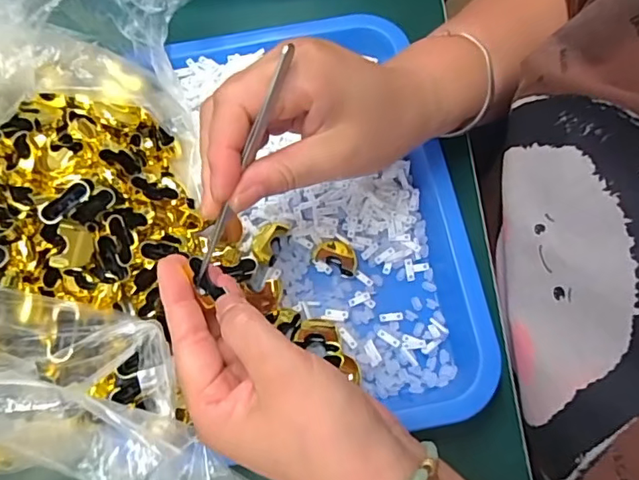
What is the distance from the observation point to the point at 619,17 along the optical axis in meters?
0.243

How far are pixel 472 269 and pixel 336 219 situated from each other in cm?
9.2

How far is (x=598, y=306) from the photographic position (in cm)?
23.9

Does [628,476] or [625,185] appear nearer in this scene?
[628,476]

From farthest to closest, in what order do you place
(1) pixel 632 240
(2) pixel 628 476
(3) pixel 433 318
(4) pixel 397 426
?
(3) pixel 433 318 > (4) pixel 397 426 > (1) pixel 632 240 > (2) pixel 628 476

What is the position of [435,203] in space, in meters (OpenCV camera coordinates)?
(0.077, -0.024, 0.350)

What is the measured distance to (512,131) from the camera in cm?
29.9

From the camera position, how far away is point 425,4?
44.9 cm

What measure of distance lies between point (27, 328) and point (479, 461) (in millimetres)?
260

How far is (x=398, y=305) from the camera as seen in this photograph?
0.334m

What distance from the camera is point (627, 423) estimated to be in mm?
208

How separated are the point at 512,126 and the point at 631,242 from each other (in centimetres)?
9.9

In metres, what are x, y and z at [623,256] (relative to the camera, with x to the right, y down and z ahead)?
(0.133, 0.007, 0.232)

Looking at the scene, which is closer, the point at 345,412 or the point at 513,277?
the point at 345,412

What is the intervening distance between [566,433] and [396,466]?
7.7 centimetres

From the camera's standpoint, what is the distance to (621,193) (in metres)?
0.238

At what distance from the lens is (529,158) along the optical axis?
284mm

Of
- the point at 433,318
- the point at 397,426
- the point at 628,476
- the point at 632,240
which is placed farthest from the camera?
the point at 433,318

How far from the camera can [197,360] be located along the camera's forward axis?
0.819 feet

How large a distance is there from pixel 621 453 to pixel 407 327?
0.141m

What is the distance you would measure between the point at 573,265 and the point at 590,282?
13 mm

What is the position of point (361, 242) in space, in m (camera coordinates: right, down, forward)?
(0.027, 0.002, 0.345)

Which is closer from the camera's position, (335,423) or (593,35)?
(335,423)
